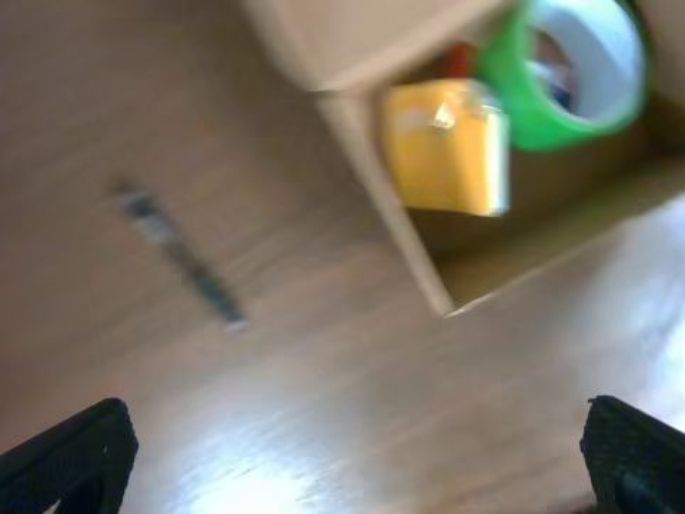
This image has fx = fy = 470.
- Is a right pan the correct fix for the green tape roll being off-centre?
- yes
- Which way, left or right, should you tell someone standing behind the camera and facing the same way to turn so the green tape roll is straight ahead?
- right
